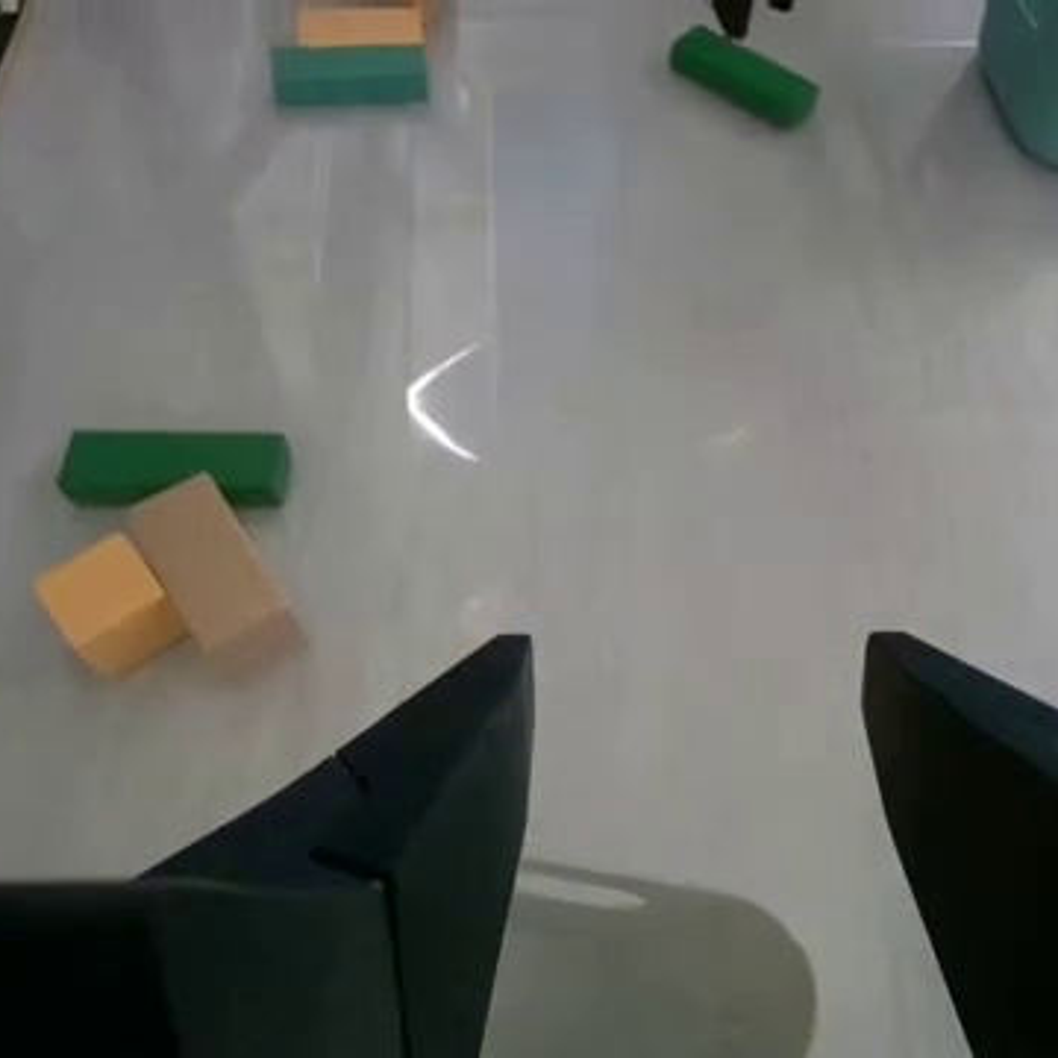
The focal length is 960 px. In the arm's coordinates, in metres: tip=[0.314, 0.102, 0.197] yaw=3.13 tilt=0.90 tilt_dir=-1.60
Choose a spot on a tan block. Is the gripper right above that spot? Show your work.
Tan block: pixel (98, 592)
Spot straight below the gripper: (643, 937)
Offset right in the image: about -0.169 m
Offset up in the image: about 0.091 m
Image right, in the arm's axes = (cos(yaw), sin(yaw)) = (cos(3.13), sin(3.13)) = (-1.000, 0.012)
Image up, in the arm's axes = (-sin(yaw), cos(yaw)) = (-0.012, -1.000)
Move = offset right * image right + offset up * image up = -0.169 * (-1.000, 0.012) + 0.091 * (-0.012, -1.000) = (0.168, -0.093) m
Target = tip + move = (0.314, 0.102) + (0.168, -0.093) = (0.482, 0.009) m
Distance to move = sqrt(0.168^2 + (-0.093)^2) = 0.192 m
Lined up (within 0.02 m)? 0.192 >= 0.02, so no
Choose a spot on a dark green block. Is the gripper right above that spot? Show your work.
Dark green block: pixel (712, 60)
Spot straight below the gripper: (643, 937)
Offset right in the image: about 0.035 m
Offset up in the image: about 0.404 m
Image right, in the arm's axes = (cos(yaw), sin(yaw)) = (cos(3.13), sin(3.13)) = (-1.000, 0.012)
Image up, in the arm's axes = (-sin(yaw), cos(yaw)) = (-0.012, -1.000)
Move = offset right * image right + offset up * image up = 0.035 * (-1.000, 0.012) + 0.404 * (-0.012, -1.000) = (-0.040, -0.404) m
Target = tip + move = (0.314, 0.102) + (-0.040, -0.404) = (0.274, -0.302) m
Distance to move = sqrt((-0.040)^2 + (-0.404)^2) = 0.406 m
Lined up (within 0.02 m)? 0.406 >= 0.02, so no
